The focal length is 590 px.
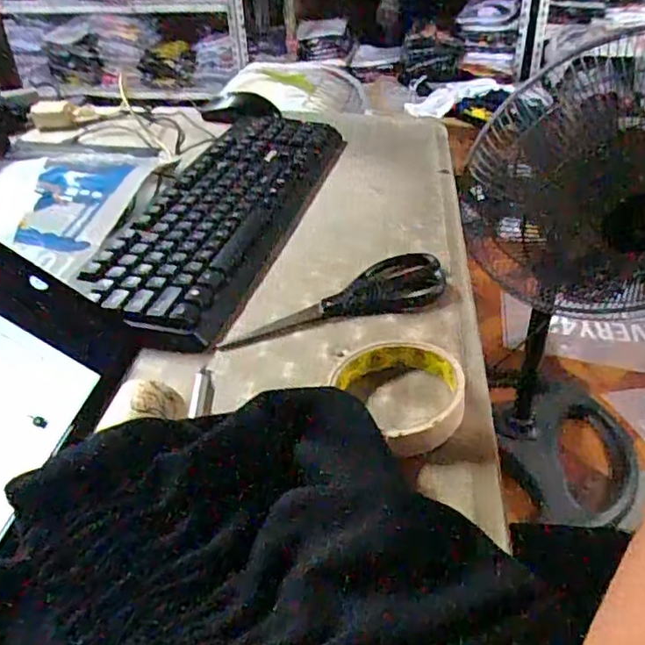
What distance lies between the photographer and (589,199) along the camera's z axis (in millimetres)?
1690

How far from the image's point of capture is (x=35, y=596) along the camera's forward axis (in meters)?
0.238

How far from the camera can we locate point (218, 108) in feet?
2.761

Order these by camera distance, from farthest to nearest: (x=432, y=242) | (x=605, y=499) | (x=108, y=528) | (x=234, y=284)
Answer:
(x=605, y=499)
(x=432, y=242)
(x=234, y=284)
(x=108, y=528)

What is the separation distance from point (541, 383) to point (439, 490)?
1246 mm

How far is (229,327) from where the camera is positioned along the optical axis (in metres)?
0.451

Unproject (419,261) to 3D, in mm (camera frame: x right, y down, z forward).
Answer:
(84, -53, 507)

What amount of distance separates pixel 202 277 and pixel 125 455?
0.729 ft

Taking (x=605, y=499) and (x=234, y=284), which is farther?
(x=605, y=499)

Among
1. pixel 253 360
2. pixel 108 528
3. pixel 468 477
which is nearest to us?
pixel 108 528

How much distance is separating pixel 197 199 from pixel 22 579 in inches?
16.46

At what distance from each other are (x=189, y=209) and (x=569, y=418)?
1118mm

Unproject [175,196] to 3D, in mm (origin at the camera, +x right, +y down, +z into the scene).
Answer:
(-150, -129, 598)

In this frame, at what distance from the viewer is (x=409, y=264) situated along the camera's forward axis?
1.651 ft

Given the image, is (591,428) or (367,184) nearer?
(367,184)

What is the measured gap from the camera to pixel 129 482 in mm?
272

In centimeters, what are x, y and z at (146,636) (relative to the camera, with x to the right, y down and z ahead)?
(-7.0, 12.4, 23.7)

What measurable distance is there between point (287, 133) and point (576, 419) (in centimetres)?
101.1

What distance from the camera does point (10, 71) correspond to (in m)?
0.913

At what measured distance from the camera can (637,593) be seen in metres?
0.229

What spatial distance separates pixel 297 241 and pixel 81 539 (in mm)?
353

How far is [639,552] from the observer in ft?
0.798
